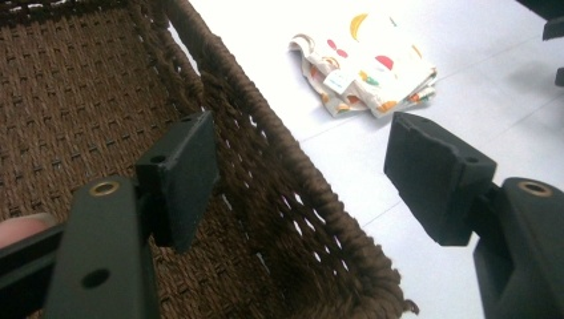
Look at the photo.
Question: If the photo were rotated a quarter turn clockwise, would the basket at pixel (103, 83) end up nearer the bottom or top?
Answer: Top

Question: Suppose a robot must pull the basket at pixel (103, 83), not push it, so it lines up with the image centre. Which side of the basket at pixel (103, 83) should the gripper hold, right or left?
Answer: Right

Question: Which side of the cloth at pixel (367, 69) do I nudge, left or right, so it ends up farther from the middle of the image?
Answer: Left

